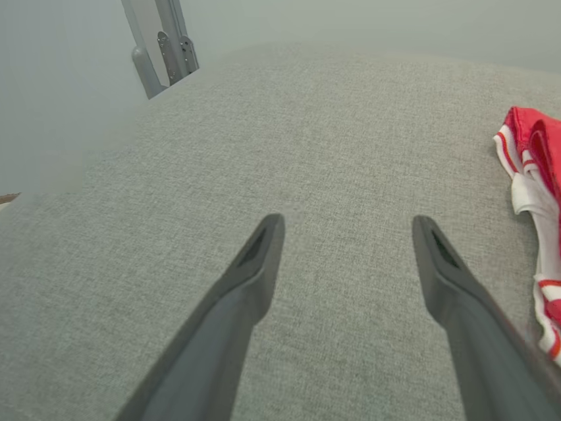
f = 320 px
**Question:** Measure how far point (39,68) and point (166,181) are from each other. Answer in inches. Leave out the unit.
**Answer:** 21.3

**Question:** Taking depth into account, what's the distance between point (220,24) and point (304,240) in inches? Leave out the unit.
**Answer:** 31.6

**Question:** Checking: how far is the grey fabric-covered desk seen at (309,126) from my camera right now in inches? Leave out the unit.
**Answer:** 10.4

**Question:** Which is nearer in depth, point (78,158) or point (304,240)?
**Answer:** point (304,240)

